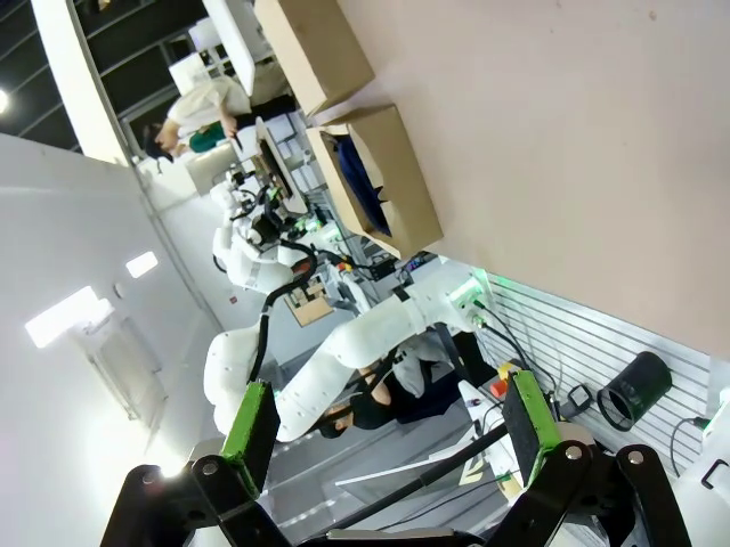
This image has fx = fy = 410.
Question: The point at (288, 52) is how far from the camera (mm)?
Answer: 628

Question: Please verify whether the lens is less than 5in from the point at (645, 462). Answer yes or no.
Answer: Yes

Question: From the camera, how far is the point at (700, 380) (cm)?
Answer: 42.2

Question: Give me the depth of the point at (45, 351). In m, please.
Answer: 1.957

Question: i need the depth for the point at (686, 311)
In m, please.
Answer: 0.271

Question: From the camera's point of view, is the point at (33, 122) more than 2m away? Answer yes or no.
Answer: Yes

